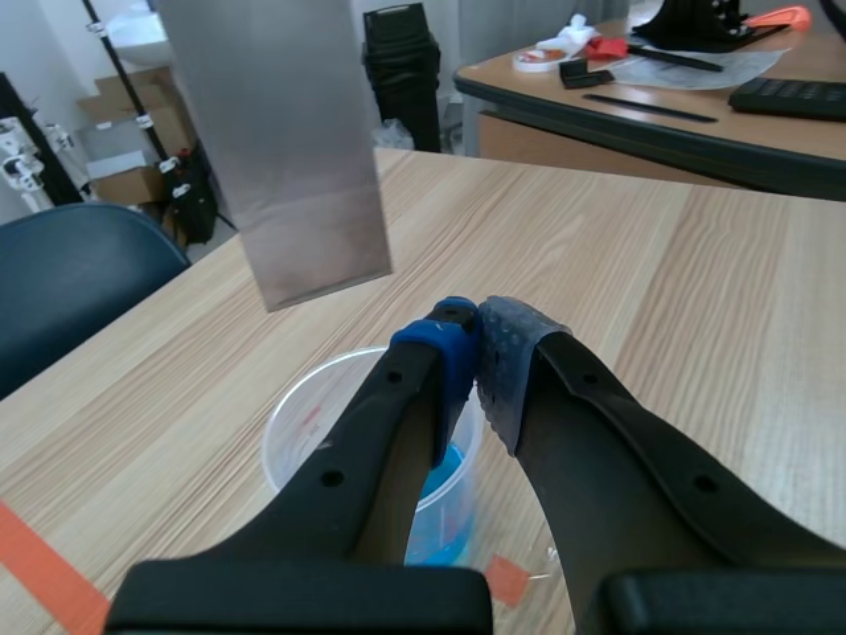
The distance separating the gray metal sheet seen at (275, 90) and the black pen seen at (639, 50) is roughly 0.81 m.
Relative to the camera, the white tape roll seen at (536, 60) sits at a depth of 0.79 m.
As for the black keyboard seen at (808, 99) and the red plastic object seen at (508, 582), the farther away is the black keyboard.
